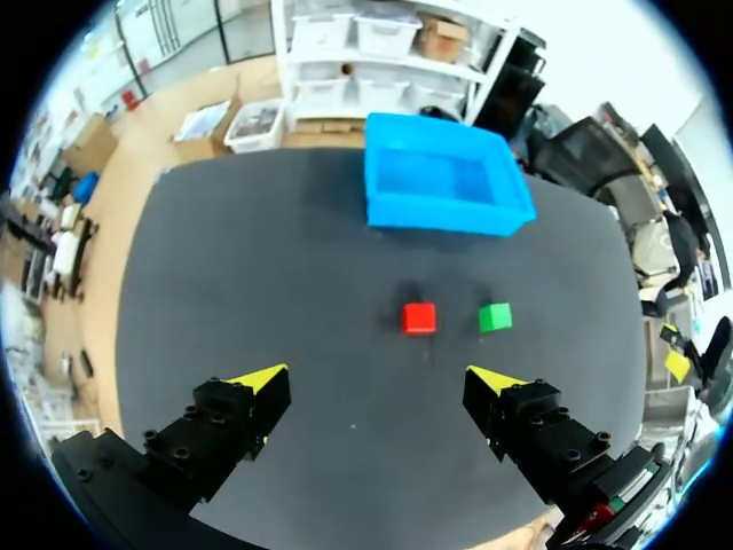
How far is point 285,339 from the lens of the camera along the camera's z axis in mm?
254

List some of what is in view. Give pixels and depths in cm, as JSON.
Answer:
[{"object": "blue box", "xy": [446, 189], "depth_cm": 34.5}, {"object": "red cube", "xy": [418, 317], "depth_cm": 25.2}]

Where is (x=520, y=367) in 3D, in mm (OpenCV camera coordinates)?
(199, 120, 277)

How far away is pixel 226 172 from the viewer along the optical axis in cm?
30.3

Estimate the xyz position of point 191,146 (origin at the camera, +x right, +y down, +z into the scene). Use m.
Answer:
(-1.062, -0.772, 0.918)

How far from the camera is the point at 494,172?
1.134 ft

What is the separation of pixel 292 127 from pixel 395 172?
4.448ft

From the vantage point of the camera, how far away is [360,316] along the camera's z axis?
27.3 centimetres

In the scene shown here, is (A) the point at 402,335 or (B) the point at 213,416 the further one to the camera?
(A) the point at 402,335

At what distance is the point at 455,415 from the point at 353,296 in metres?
0.19

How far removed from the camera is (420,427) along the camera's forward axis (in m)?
0.24

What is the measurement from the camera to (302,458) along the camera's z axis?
0.709 ft

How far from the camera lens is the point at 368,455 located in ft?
0.74

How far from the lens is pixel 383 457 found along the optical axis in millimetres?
228

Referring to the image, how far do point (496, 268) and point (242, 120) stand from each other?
1.62 meters

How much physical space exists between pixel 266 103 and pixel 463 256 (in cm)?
159.7

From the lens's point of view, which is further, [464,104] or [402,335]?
[464,104]

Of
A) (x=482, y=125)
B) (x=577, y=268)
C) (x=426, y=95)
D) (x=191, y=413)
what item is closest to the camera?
(x=191, y=413)
